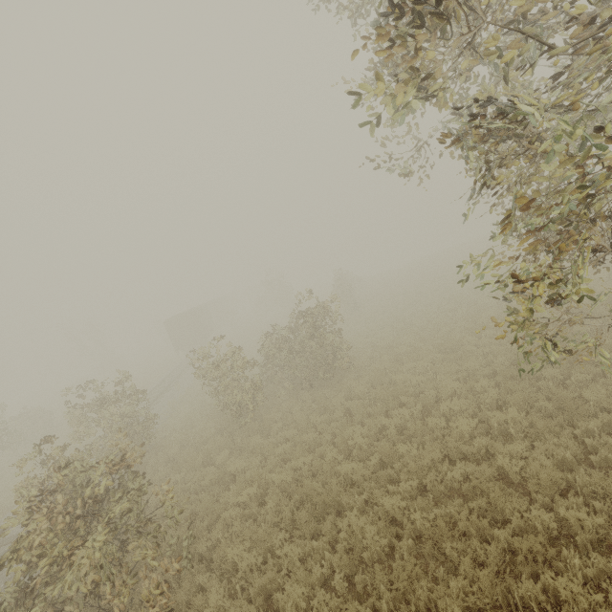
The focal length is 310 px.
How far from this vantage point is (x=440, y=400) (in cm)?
1066

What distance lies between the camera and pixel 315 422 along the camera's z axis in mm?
11461

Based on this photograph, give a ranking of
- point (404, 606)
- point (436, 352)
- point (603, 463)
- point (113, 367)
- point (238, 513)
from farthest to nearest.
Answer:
point (113, 367) > point (436, 352) > point (238, 513) > point (603, 463) > point (404, 606)

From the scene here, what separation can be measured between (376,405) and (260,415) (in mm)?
5585

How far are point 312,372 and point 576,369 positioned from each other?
9817 millimetres

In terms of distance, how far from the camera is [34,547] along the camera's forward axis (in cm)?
609

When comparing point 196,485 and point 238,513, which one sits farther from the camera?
point 196,485

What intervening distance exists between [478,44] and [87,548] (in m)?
10.9

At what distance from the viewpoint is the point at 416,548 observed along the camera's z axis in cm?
621

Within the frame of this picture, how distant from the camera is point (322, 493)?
8.32 metres

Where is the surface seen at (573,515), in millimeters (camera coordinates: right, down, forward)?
(4592, 3607, 5258)

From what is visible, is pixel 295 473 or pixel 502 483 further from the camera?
pixel 295 473

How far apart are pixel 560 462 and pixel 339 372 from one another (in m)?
9.45

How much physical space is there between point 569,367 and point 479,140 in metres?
9.56

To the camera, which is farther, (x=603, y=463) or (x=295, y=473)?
(x=295, y=473)

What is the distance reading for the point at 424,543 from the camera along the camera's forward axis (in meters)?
6.04

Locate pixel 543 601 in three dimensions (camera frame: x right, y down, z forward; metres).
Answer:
(3.56, 4.41, 4.58)

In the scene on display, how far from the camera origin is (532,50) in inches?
135

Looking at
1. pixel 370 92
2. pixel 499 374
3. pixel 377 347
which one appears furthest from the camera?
pixel 377 347

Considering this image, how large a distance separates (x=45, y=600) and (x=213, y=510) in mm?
3949

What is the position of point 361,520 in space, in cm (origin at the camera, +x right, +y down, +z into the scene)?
(122, 469, 668)

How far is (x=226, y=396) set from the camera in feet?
43.5
